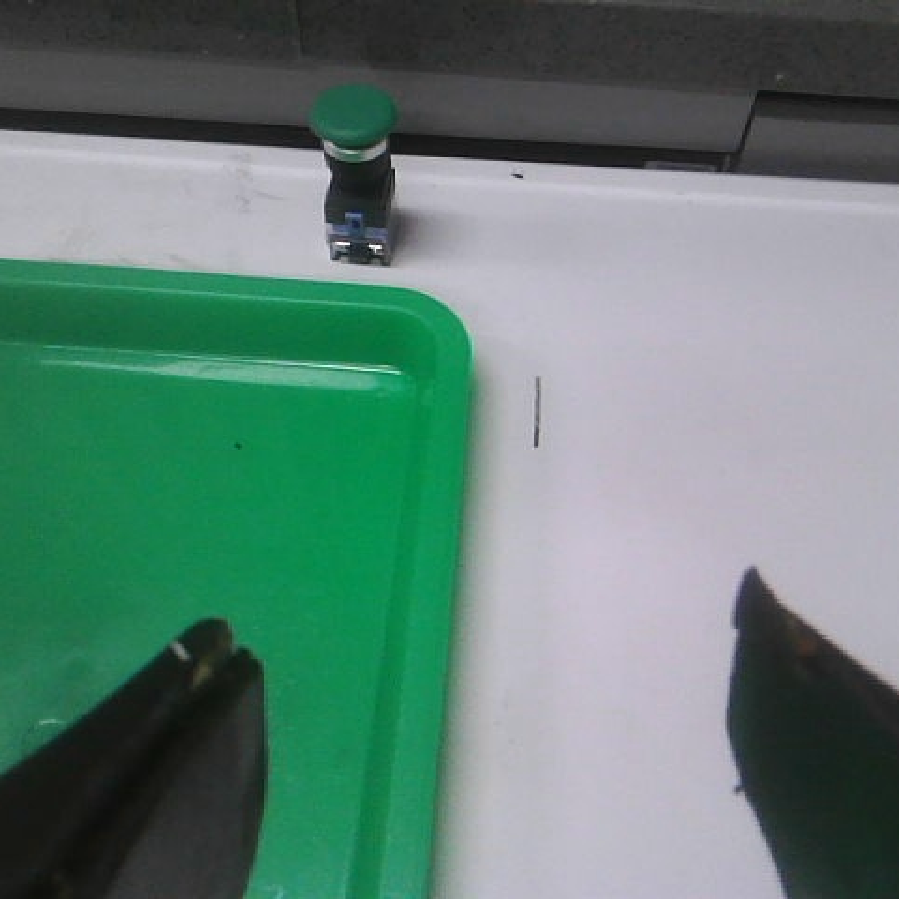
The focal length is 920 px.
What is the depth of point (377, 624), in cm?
33.6
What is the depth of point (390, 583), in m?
0.346
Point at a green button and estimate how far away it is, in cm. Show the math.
Pixel: (354, 117)
Edge pixels: (311, 117), (396, 117)
Size in pixels = 396 - 311 = 85 px
Actual size ≈ 3.6 cm
Depth = focal length · actual size / size in pixels = 920 · 3.6 / 85 = 39.0 cm
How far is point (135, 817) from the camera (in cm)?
8.0
